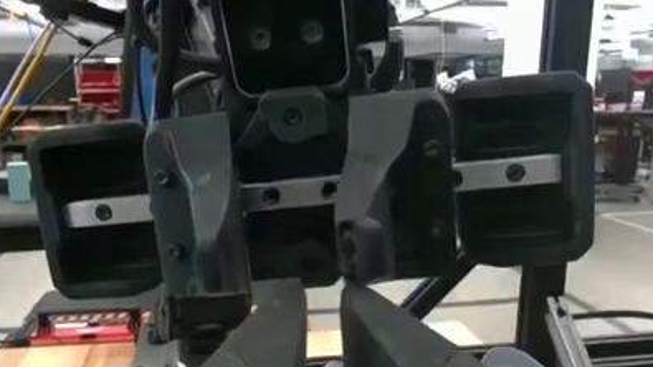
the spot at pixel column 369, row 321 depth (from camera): 3.3 inches
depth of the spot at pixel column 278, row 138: 7.5 inches
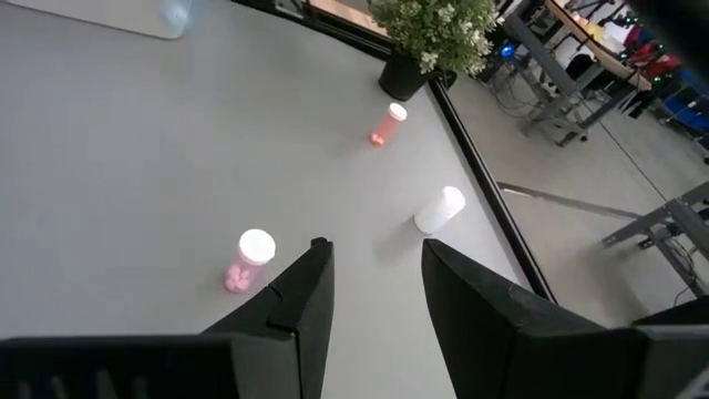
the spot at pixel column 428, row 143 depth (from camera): 22.8 inches
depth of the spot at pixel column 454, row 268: 3.3 inches
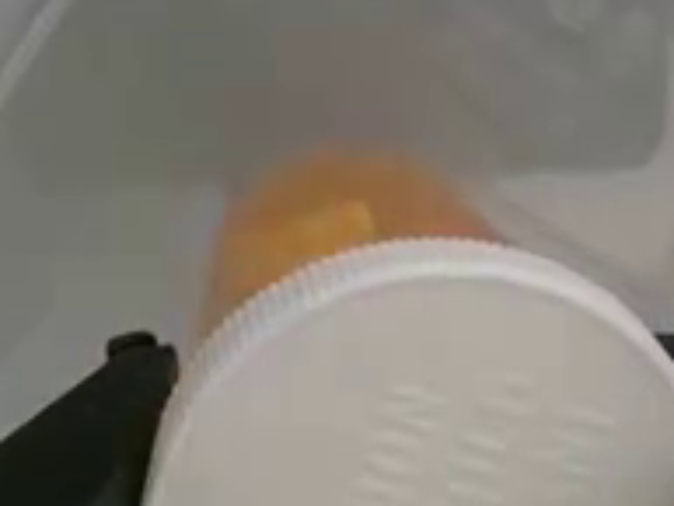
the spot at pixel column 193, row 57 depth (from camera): 6.3 inches
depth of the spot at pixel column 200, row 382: 3.3 inches
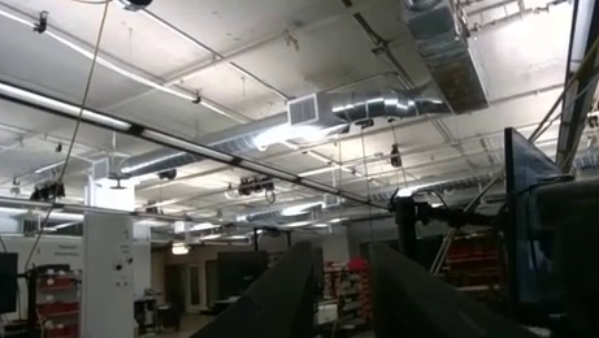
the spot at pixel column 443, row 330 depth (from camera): 2.4 inches
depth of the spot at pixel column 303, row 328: 2.6 inches
